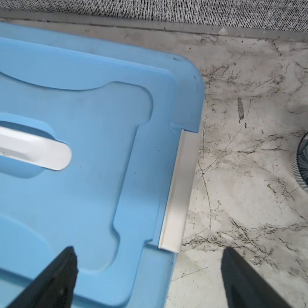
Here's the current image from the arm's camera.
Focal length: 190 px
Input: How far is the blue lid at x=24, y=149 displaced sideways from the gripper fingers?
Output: Left by 4.5 in.
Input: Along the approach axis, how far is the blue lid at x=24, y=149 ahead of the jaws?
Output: 4.0 in.
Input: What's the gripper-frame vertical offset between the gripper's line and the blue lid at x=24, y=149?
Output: Up by 0.2 in.
